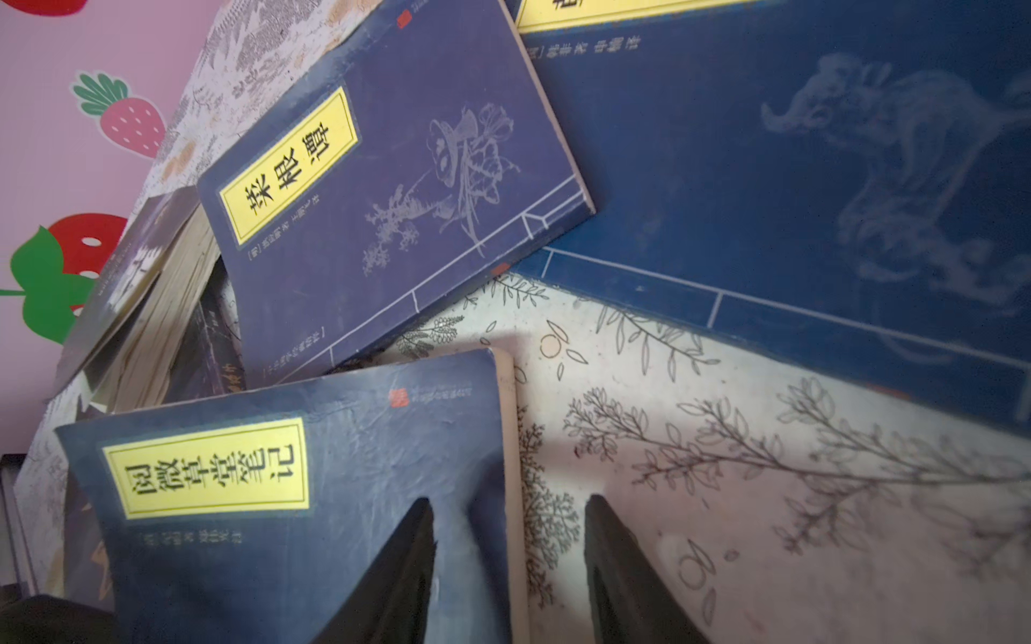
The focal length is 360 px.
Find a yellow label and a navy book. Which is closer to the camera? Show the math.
Yellow label: at (234, 468), depth ~ 13.3 cm
Navy book: at (800, 144), depth ~ 8.8 cm
Compare the depths: 8.8 < 13.3
Answer: navy book
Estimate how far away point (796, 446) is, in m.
0.082
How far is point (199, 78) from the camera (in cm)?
42.4
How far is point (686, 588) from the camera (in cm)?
8.5
